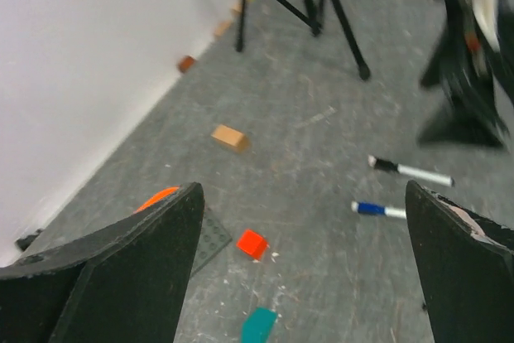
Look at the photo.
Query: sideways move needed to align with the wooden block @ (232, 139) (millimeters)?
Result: 110 to the left
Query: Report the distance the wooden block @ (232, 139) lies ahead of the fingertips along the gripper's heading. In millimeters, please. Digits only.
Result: 273
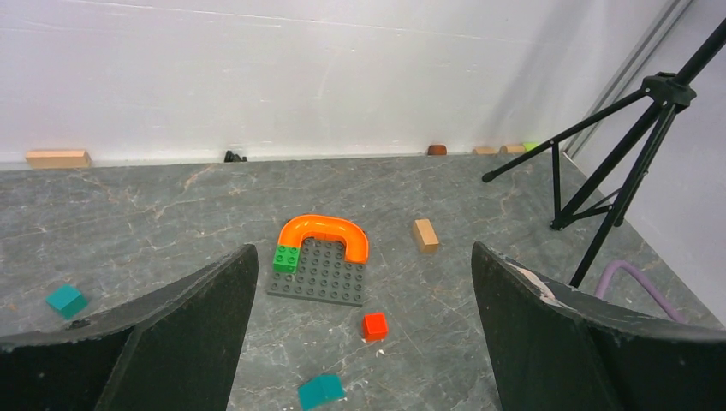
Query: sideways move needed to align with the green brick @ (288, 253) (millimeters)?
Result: 105 to the left
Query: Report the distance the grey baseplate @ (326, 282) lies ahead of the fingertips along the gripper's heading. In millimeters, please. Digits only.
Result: 161
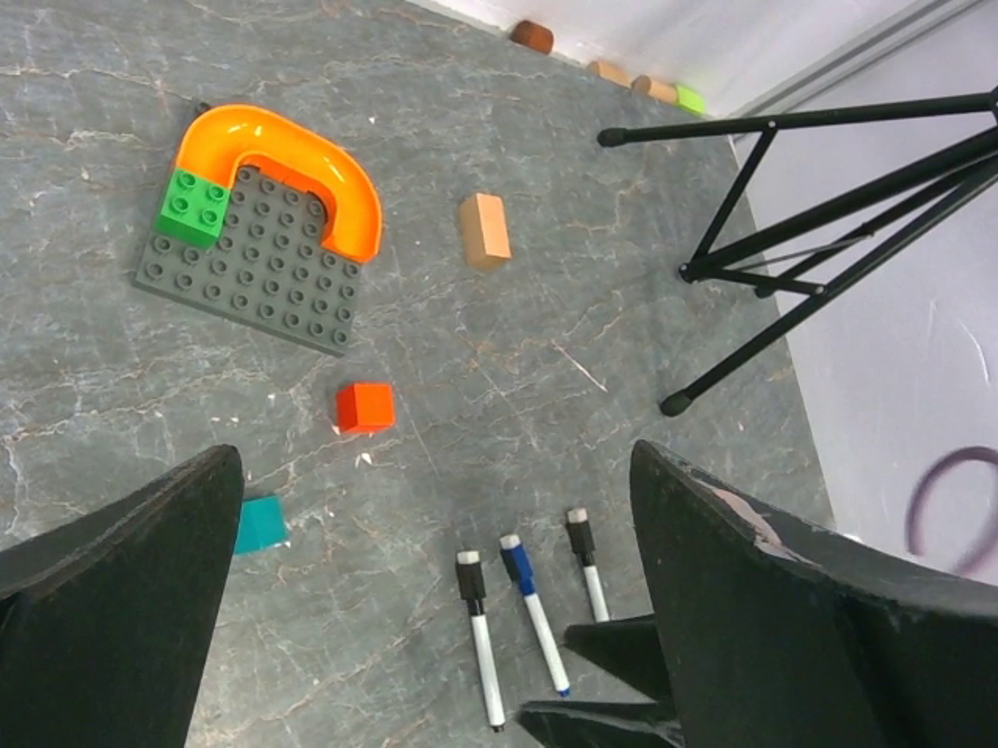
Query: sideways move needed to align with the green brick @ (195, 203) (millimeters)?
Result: 129 to the left
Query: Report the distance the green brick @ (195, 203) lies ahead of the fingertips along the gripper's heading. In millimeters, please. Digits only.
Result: 221
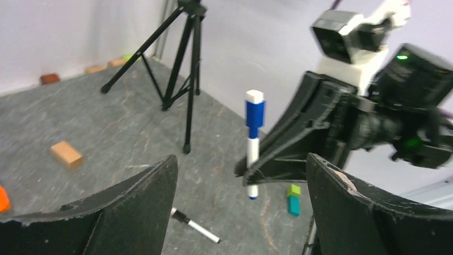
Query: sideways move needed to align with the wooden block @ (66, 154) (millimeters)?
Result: 322 to the left
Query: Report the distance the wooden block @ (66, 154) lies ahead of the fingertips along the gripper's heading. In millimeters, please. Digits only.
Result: 168
